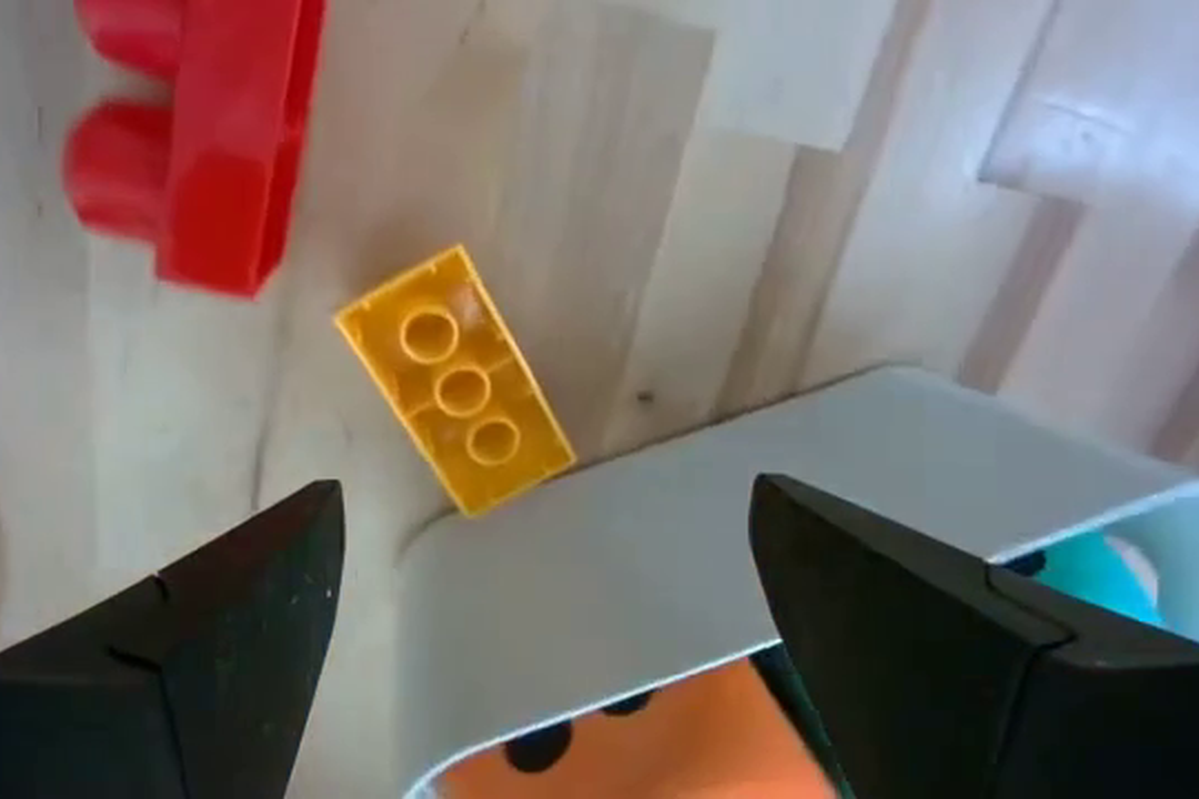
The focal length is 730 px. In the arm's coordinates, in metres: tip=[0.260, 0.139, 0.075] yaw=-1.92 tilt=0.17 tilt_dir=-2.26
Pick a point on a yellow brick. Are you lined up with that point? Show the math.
Yellow brick: pixel (454, 380)
Where the gripper would land: (498, 363)
Error right in the image: about -0.010 m
Error up in the image: about -0.004 m
Image right, in the arm's axes = (cos(yaw), sin(yaw)) = (cos(-1.92), sin(-1.92)) = (-0.342, -0.940)
Image up, in the arm's axes = (-sin(yaw), cos(yaw)) = (0.940, -0.342)
Move = error right * image right + error up * image up = -0.010 * (-0.342, -0.940) + (-0.004) * (0.940, -0.342) = (0.000, 0.011) m
Goal = tip + move = (0.260, 0.139) + (0.000, 0.011) = (0.260, 0.150) m
Length of the move = sqrt(0.000^2 + 0.011^2) = 0.011 m
Lined up (within 0.02 m)? 0.011 < 0.02, so yes
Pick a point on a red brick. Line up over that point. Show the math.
Red brick: pixel (200, 134)
Where the gripper would land: (498, 363)
Error right in the image: about -0.054 m
Error up in the image: about 0.053 m
Image right, in the arm's axes = (cos(yaw), sin(yaw)) = (cos(-1.92), sin(-1.92)) = (-0.342, -0.940)
Image up, in the arm's axes = (-sin(yaw), cos(yaw)) = (0.940, -0.342)
Move = error right * image right + error up * image up = -0.054 * (-0.342, -0.940) + 0.053 * (0.940, -0.342) = (0.068, 0.033) m
Goal = tip + move = (0.260, 0.139) + (0.068, 0.033) = (0.328, 0.172) m
Length of the move = sqrt(0.068^2 + 0.033^2) = 0.076 m
Lined up before the move (within 0.02 m)? 0.076 >= 0.02, so no
